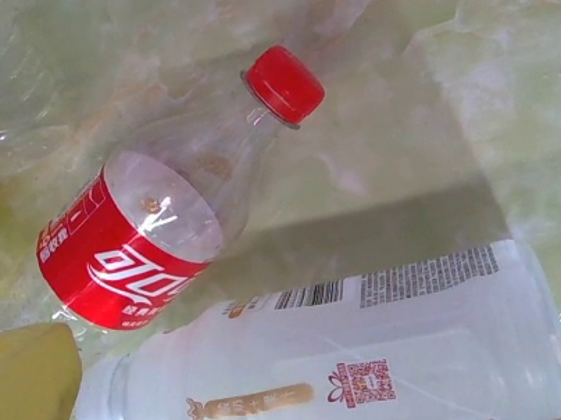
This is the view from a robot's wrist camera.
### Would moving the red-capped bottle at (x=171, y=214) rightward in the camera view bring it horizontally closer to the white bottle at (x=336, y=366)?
Yes.

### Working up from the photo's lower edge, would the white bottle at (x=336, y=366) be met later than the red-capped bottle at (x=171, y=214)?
No.

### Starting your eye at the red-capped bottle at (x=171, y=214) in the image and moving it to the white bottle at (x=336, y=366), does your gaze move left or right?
Right.

